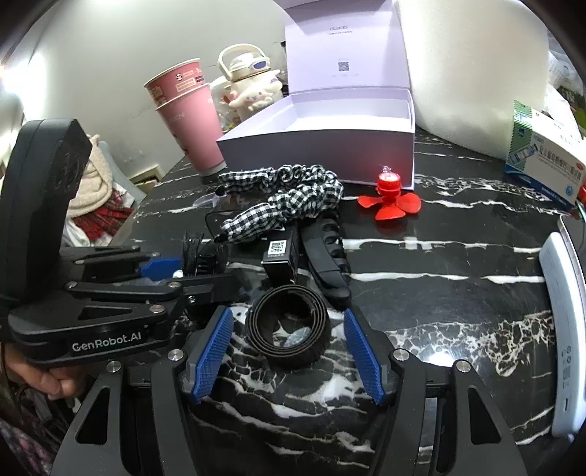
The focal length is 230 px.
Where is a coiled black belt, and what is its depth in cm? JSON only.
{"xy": [297, 300], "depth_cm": 12.5}
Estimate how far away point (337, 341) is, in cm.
11.9
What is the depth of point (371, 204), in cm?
17.6
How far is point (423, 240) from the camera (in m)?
0.147
